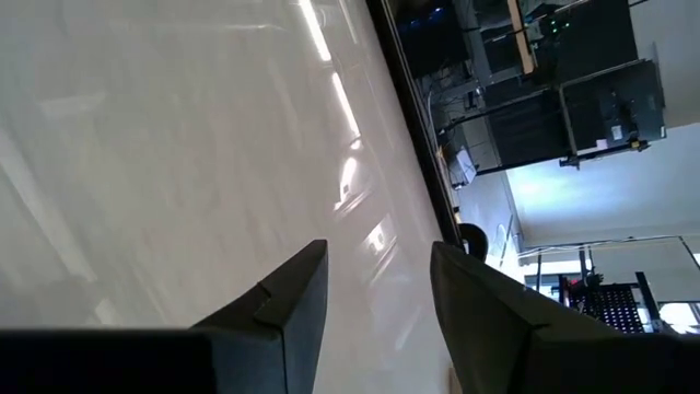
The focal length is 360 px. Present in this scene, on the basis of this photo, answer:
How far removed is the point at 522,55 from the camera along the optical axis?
2.696 meters

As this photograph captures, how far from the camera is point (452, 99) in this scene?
10.476 ft

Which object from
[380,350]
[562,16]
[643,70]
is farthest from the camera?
[562,16]

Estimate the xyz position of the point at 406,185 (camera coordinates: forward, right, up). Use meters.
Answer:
(0.395, 0.064, 0.011)

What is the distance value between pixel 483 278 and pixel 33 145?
0.162 metres

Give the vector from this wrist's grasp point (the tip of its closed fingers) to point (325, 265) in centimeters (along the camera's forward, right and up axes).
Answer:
(-1.8, -1.6, 0.1)

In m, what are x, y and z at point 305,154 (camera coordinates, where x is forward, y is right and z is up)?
(0.263, -0.031, 0.030)

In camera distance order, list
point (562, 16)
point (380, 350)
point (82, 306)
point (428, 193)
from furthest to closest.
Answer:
point (562, 16)
point (428, 193)
point (380, 350)
point (82, 306)

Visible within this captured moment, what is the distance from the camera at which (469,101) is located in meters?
3.352

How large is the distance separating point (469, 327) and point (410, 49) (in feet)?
9.928

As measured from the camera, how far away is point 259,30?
24.6cm

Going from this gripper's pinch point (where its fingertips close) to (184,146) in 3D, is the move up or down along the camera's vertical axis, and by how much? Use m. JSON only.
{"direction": "up", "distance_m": 0.044}

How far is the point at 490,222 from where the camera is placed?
420.7cm

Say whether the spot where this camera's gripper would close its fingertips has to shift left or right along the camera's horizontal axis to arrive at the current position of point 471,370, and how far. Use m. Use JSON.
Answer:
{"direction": "right", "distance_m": 0.020}

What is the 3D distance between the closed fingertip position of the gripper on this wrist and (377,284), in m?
0.211

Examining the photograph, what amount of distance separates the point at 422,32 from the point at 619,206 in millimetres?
3708

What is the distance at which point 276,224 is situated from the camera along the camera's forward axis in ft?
0.742

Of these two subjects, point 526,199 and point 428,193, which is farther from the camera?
point 526,199

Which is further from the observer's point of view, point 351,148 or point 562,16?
point 562,16

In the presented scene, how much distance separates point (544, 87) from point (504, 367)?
3497 millimetres

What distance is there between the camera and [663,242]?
3660 mm

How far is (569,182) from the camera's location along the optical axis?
468.3cm

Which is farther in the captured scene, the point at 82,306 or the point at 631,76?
the point at 631,76

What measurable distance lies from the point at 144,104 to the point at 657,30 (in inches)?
188.53

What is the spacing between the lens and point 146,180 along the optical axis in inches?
6.47

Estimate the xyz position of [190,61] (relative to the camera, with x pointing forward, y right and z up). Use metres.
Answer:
(0.196, -0.087, 0.074)

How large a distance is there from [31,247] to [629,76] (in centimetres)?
320.2
